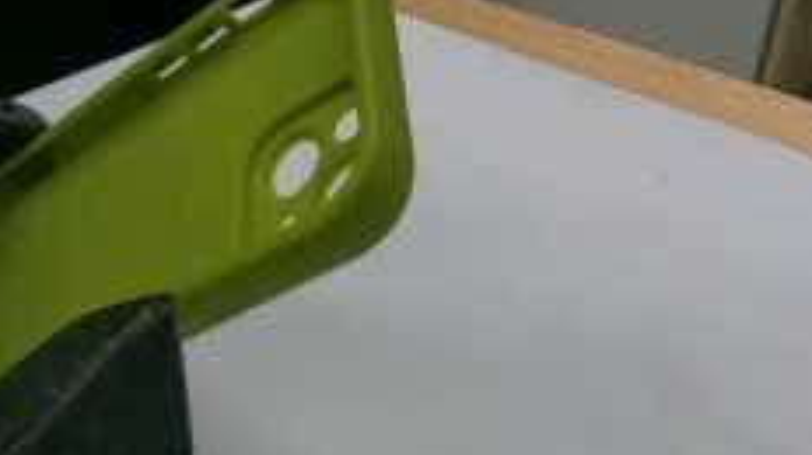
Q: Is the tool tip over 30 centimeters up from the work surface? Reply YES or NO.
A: NO.
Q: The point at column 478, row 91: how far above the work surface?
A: 0.0 centimeters.
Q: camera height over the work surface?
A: 22.3 centimeters.
